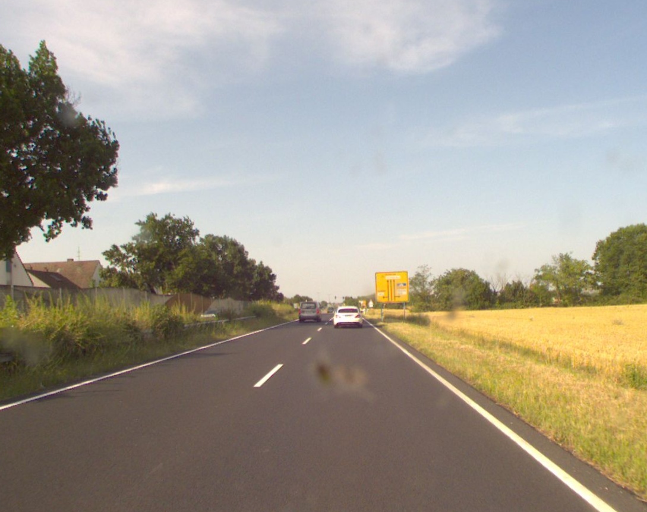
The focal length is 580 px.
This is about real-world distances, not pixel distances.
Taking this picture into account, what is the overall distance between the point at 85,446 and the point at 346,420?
3.23 m

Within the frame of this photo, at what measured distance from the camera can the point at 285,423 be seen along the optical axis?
288 inches

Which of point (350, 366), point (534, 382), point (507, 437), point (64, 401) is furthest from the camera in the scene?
point (350, 366)

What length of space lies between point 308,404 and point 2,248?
1405 inches

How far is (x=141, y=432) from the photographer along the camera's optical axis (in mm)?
6975

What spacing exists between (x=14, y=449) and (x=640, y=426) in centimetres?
723

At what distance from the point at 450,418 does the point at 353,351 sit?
11.3 m

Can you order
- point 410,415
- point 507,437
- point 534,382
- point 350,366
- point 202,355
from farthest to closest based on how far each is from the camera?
point 202,355 → point 350,366 → point 534,382 → point 410,415 → point 507,437

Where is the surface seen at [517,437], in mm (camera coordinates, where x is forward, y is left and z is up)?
(6229, -2163, -2009)

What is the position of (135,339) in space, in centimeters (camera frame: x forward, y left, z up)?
(2025, 659, -294)

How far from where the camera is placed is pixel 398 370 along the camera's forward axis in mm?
13042

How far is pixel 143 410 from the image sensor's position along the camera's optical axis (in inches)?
333

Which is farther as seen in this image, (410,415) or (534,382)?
(534,382)

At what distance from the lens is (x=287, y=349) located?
19582mm

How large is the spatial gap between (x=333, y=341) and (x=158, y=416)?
1641 centimetres

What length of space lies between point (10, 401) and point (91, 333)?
6123mm

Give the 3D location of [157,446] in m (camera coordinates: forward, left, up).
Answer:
(6.29, 1.83, -2.09)

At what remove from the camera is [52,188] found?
36.1 m

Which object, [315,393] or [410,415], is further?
[315,393]

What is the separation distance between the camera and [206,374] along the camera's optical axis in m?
13.0

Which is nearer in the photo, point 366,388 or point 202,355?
point 366,388

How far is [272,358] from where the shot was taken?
16638 millimetres

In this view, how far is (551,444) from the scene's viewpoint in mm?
5996
